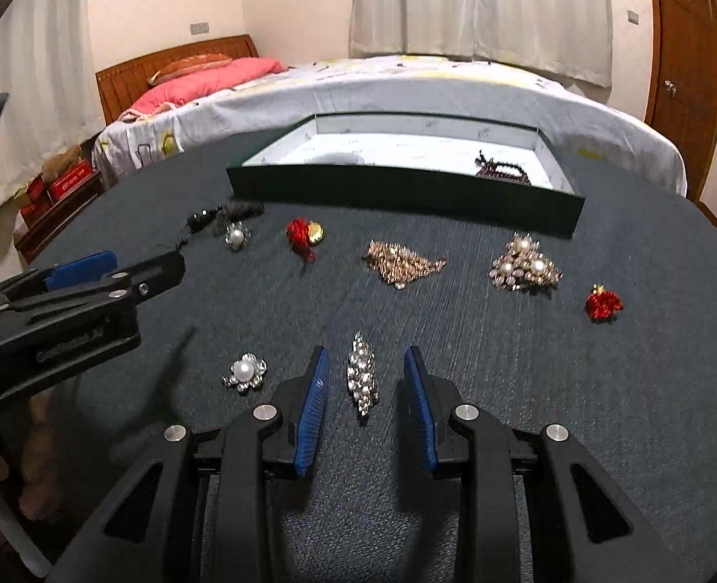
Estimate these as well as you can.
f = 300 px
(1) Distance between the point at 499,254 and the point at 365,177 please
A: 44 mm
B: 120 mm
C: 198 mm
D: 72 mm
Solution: B
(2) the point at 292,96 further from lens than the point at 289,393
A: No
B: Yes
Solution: B
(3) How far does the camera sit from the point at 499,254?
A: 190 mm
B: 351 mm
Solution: A
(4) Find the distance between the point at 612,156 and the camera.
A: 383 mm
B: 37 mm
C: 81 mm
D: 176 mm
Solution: A
